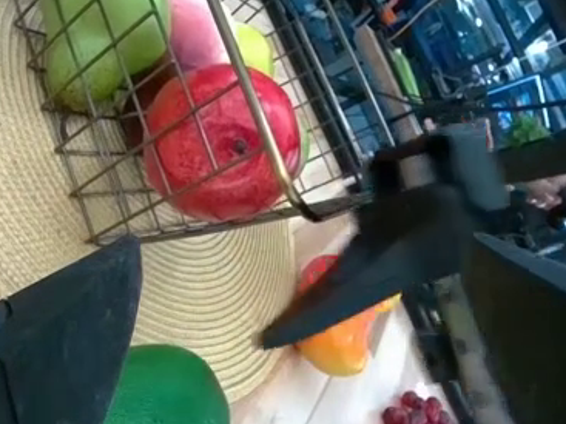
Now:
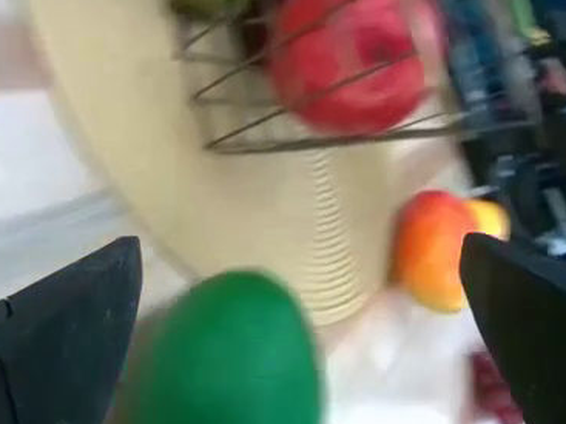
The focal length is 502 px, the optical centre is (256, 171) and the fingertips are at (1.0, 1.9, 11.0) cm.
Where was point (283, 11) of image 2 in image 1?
[153, 109]
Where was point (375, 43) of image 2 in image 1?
[235, 138]
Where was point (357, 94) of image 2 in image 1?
[225, 183]
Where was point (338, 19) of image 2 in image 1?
[203, 115]
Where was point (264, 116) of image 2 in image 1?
[149, 204]
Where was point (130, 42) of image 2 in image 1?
[2, 145]
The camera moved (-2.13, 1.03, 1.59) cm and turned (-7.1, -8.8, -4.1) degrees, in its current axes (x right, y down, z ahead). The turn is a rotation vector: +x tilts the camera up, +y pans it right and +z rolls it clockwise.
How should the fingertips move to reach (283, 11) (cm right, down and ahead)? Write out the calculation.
In image 1: (153, 109)
Lens distortion: small
Without the rotation = (153, 109) rotated by (7.1, 8.8, 4.1) degrees = (237, 42)
Shift in x = 237 - 283 = -46 px
Pixels from centre = 237 - 256 = -19 px
Depth = (focal length * move right - pixels from centre * move ahead) / shift = (502 * (-2.13) - (-19) * 1.59) / (-46) = (-1069.26 - (-30.21)) / (-46) = -1039.05 / (-46) = 22.6 cm
Right of the camera = (x - centre x) * depth / focal length = (283 - 256) * 22.6 / 502 = 1.2 cm
Down from the camera = (y - centre y) * depth / focal length = (11 - 171) * 22.6 / 502 = -7.2 cm
Offset = (right, down, depth) - fingertips = (1.2, -7.2, 22.6) - (1.0, 1.9, 11.0) = (0.2, -9.1, 11.6) cm
Would closing now pinch that exact spot? no
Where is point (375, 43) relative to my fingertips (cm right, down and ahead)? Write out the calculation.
In image 1: (235, 138)
Lens distortion: small
Without the rotation = (235, 138) rotated by (7.1, 8.8, 4.1) degrees = (317, 76)
Shift in x = 317 - 375 = -58 px
Pixels from centre = 317 - 256 = 61 px
Depth = (focal length * move right - pixels from centre * move ahead) / shift = (502 * (-2.13) - 61 * 1.59) / (-58) = (-1069.26 - 96.99) / (-58) = -1166.25 / (-58) = 20.1 cm
Right of the camera = (x - centre x) * depth / focal length = (375 - 256) * 20.1 / 502 = 4.8 cm
Down from the camera = (y - centre y) * depth / focal length = (43 - 171) * 20.1 / 502 = -5.1 cm
Offset = (right, down, depth) - fingertips = (4.8, -5.1, 20.1) - (1.0, 1.9, 11.0) = (3.8, -7.0, 9.1) cm
Would closing now pinch that exact spot? no
